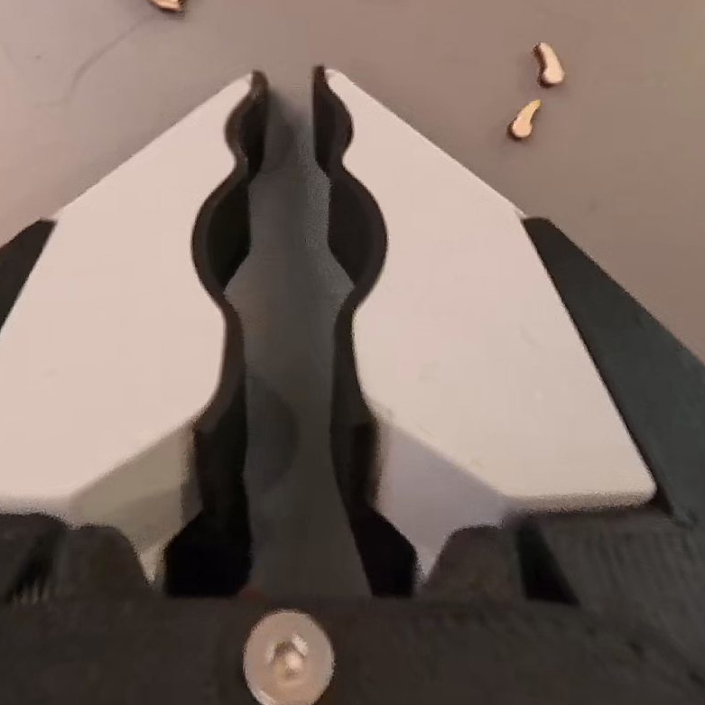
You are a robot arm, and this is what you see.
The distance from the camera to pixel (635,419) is 7.6cm.
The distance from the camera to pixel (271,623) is 5.8cm.
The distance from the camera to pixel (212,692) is 5.5cm.
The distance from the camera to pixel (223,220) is 9.8cm.
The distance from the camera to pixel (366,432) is 7.5cm.
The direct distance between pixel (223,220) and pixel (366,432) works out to 3.9cm.
